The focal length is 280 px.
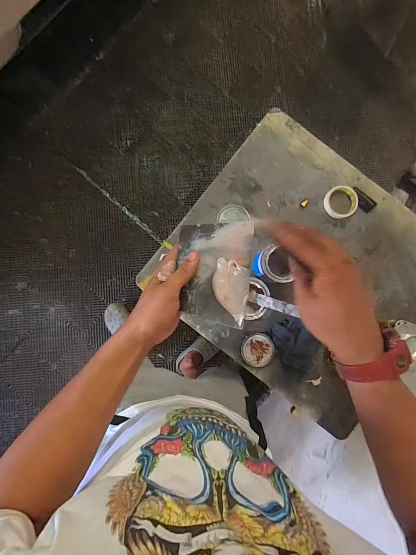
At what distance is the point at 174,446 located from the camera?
14.07 inches

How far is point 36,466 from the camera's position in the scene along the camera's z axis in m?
0.295

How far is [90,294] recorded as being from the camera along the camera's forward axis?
1435 millimetres

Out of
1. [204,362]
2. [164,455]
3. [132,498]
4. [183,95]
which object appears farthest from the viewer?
[183,95]

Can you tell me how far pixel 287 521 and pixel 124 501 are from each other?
0.160 metres

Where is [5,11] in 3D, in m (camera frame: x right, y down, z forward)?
(-0.758, -0.993, 1.047)

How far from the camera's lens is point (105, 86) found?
1446 mm

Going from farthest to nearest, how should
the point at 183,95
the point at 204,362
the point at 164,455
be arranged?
the point at 183,95 > the point at 204,362 > the point at 164,455

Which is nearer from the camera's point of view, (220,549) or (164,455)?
(220,549)

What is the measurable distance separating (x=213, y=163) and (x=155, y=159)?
0.986 ft

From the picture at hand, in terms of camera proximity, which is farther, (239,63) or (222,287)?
(239,63)

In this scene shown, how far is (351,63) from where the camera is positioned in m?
1.793

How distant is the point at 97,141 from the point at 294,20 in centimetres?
124.2

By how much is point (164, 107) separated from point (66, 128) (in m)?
0.512

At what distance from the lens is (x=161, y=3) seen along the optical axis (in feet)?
4.586

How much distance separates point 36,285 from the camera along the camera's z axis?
54.86 inches

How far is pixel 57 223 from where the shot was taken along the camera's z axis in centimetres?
141.5

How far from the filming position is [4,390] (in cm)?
139.1

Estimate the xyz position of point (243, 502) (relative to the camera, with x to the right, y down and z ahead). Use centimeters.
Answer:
(3.7, 23.3, 29.0)

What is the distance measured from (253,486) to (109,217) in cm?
136.7

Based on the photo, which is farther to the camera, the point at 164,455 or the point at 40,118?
the point at 40,118

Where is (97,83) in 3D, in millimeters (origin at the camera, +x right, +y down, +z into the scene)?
(-567, -991, 1436)

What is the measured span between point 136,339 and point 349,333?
0.246 m
